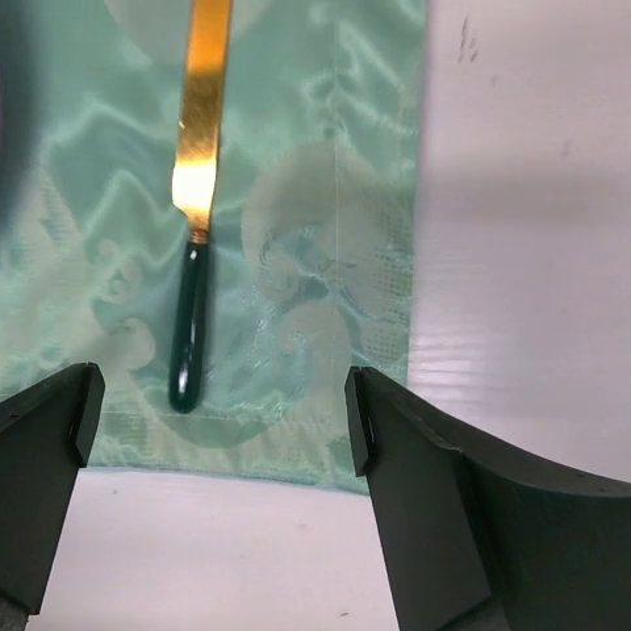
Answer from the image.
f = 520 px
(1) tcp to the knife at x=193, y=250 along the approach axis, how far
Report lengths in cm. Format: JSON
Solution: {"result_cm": 7.5}
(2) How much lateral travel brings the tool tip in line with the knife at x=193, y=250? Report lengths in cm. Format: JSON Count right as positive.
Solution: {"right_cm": -1.4}
